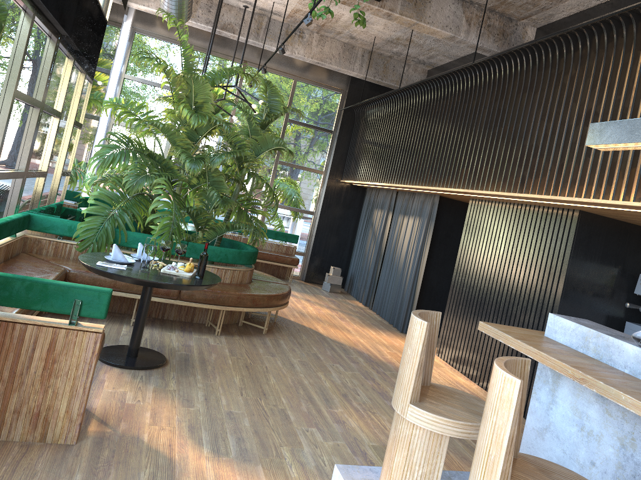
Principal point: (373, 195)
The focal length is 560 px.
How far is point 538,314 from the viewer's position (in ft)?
17.6

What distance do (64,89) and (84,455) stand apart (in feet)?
12.8

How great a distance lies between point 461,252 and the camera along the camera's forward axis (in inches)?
275

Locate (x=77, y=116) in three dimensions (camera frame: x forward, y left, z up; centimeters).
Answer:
(560, 298, 80)

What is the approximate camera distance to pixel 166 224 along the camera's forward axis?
18.2ft

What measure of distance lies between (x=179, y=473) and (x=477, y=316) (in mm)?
4040

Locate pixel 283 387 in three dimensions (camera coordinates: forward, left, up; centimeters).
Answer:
(460, 75, -159)

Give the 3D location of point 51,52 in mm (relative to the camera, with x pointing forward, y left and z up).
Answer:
(5434, 3149, 1398)

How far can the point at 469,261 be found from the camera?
22.2 feet

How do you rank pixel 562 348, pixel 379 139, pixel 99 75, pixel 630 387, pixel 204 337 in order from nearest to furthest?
pixel 630 387 < pixel 562 348 < pixel 204 337 < pixel 99 75 < pixel 379 139

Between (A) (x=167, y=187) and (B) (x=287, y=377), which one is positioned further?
(A) (x=167, y=187)

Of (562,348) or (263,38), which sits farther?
(263,38)

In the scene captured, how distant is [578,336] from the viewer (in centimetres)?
331

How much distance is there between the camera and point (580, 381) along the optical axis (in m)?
2.68

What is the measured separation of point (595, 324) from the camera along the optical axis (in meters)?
3.50

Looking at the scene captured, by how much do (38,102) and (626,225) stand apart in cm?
576

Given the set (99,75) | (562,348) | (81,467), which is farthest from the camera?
(99,75)

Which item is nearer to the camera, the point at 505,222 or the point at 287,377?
the point at 287,377

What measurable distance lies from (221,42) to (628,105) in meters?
7.71

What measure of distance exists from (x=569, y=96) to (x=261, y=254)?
648 cm

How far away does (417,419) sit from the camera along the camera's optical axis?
2.66 meters

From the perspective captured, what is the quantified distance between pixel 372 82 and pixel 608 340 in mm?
8039

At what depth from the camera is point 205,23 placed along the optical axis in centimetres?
915
